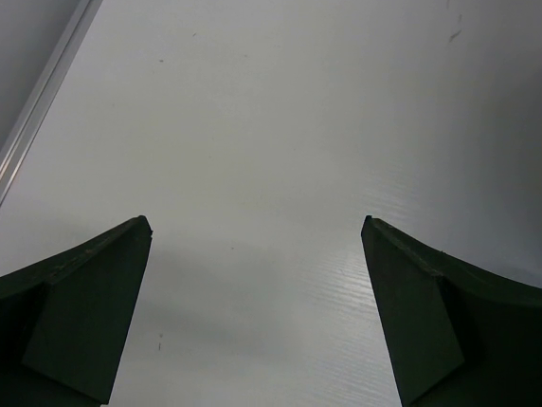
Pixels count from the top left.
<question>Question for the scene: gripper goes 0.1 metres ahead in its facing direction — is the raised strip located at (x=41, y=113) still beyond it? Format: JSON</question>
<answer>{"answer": true}</answer>
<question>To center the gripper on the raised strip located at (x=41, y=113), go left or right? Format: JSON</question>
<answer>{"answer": "left"}</answer>
